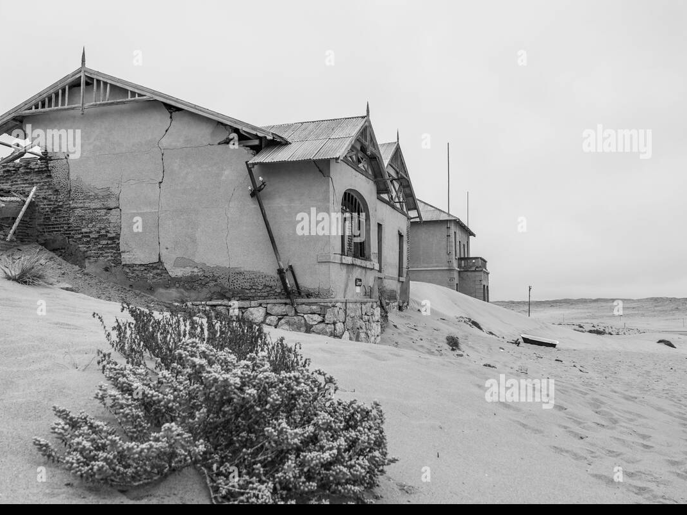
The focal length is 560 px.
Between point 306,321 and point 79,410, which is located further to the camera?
point 306,321

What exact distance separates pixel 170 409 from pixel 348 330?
857 centimetres

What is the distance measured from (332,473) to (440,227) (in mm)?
28832

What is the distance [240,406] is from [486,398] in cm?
424

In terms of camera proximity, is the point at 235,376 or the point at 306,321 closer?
the point at 235,376

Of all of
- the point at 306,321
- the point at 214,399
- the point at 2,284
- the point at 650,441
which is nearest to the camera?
the point at 214,399

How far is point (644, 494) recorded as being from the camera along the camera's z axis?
14.3 ft

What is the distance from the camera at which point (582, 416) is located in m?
7.02

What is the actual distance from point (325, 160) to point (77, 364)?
807 cm

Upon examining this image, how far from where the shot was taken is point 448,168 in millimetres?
38779

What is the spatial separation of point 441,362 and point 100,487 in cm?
617

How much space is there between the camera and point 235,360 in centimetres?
357

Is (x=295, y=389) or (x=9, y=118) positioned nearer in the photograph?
(x=295, y=389)

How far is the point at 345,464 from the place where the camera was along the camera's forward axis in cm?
313

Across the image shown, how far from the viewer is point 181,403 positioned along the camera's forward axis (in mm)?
3163

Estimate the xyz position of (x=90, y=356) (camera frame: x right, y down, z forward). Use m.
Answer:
(-2.04, 0.80, 4.46)

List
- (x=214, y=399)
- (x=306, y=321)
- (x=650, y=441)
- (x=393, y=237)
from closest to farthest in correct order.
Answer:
(x=214, y=399) → (x=650, y=441) → (x=306, y=321) → (x=393, y=237)

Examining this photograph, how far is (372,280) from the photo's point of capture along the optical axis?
47.6 ft

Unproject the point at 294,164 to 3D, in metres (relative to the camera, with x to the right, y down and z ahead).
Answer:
(-1.03, -1.95, 11.73)

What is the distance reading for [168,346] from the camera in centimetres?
436

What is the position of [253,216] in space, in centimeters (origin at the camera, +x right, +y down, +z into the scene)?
(-191, -88, 1180)

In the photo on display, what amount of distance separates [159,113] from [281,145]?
3123mm

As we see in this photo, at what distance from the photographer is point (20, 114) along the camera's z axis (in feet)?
45.5
